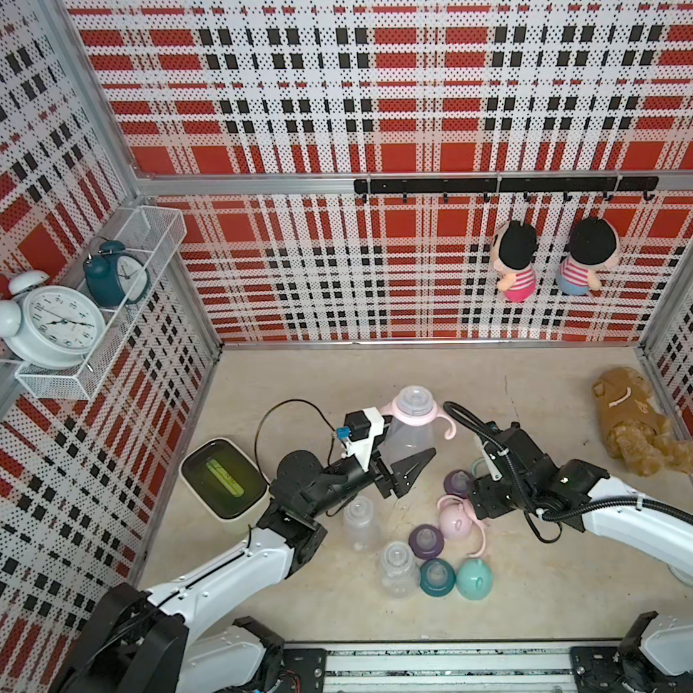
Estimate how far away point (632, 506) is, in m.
0.531
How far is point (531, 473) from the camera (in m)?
0.632
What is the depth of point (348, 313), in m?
1.227
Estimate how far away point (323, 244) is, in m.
1.054
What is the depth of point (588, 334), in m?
1.264
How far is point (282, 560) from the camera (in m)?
0.584
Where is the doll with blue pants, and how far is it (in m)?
(593, 242), 0.937 m
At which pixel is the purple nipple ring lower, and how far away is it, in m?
(426, 540), 0.875 m
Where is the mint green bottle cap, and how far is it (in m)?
(475, 579), 0.807 m
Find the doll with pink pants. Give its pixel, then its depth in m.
(513, 251), 0.965 m
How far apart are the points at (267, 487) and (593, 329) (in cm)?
92.6
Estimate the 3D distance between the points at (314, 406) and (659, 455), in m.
0.674
